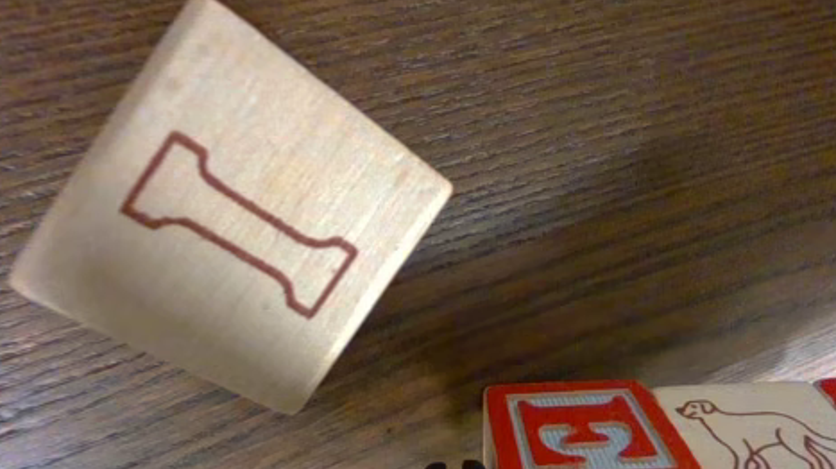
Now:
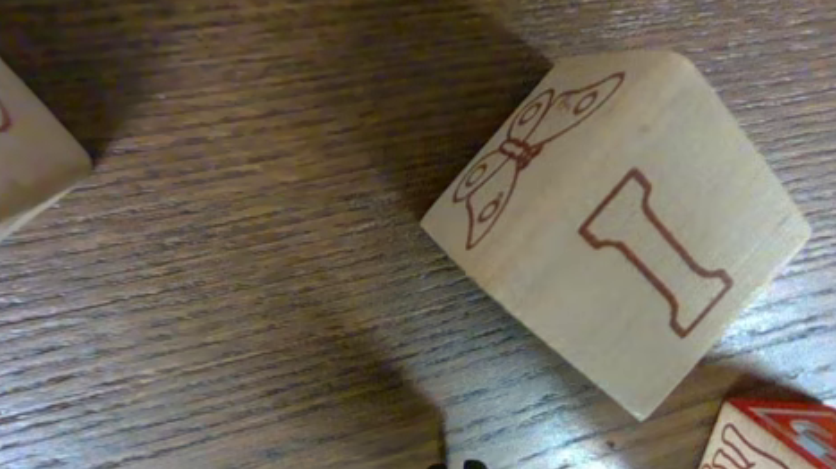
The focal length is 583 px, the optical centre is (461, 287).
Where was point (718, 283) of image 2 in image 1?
[338, 253]
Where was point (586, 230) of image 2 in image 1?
[131, 208]
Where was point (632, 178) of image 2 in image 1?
[176, 143]
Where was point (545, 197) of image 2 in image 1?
[74, 177]
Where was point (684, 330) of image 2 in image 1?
[309, 309]
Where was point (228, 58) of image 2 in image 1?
out of view
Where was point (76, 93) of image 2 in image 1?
out of view
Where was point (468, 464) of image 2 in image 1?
on the gripper
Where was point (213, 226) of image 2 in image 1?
out of view
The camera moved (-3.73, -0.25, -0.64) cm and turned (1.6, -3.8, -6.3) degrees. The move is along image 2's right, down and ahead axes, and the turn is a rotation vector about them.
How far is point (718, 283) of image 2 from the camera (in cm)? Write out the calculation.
In image 1: (338, 253)
Lens distortion: small
Without the rotation = (338, 253) rotated by (-1.6, 3.8, 6.3) degrees = (381, 259)
Parallax in x = 381 - 718 = -337 px
Pixels from centre = 381 - 461 = -80 px
Depth = (focal length * move right - pixels from centre * move ahead) / parallax = (583 * (-3.73) - (-80) * (-0.64)) / (-337) = (-2174.59 - 51.2) / (-337) = -2225.79 / (-337) = 6.6 cm
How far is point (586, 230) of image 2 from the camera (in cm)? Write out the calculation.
In image 1: (131, 208)
Lens distortion: small
Without the rotation = (131, 208) rotated by (-1.6, 3.8, 6.3) degrees = (191, 195)
Parallax in x = 191 - 586 = -395 px
Pixels from centre = 191 - 461 = -270 px
Depth = (focal length * move right - pixels from centre * move ahead) / parallax = (583 * (-3.73) - (-270) * (-0.64)) / (-395) = (-2174.59 - 172.8) / (-395) = -2347.39 / (-395) = 5.9 cm
